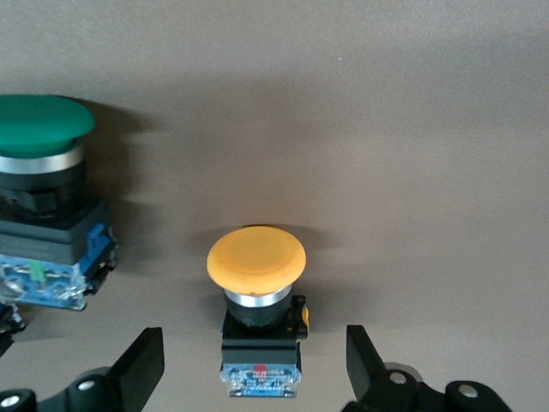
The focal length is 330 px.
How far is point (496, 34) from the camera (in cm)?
11.2
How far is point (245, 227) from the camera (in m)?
0.147
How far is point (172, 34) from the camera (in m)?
0.114
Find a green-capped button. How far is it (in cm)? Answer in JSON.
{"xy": [39, 124], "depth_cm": 10.4}
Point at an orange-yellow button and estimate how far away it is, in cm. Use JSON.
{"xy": [256, 261], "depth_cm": 12.8}
